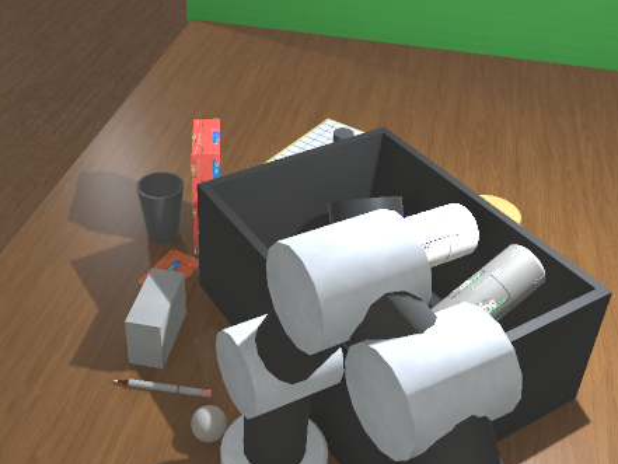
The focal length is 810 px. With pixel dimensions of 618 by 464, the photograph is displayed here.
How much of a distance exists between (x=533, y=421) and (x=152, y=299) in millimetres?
472

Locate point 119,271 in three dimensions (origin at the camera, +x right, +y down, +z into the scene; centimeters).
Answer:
(-26.8, 5.5, 114.4)

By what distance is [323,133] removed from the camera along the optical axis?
1444mm

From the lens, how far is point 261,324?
756mm

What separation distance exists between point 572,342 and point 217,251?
1.410ft

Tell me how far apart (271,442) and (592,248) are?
648 mm

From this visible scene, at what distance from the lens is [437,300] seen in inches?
44.56

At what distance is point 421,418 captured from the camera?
1.838 feet

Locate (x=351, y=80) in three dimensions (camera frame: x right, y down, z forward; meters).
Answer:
(0.085, -0.307, 1.643)

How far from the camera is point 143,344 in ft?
3.236

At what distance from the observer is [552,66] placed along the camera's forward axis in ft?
5.706

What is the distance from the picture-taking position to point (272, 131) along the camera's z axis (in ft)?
4.824

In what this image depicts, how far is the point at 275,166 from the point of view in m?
1.071

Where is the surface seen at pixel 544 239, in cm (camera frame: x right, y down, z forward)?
(35.5, 0.9, 126.0)

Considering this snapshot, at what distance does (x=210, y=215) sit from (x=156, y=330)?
0.158 meters

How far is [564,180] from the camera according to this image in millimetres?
1392

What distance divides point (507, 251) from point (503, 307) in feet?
0.209

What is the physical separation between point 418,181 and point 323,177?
0.130 metres
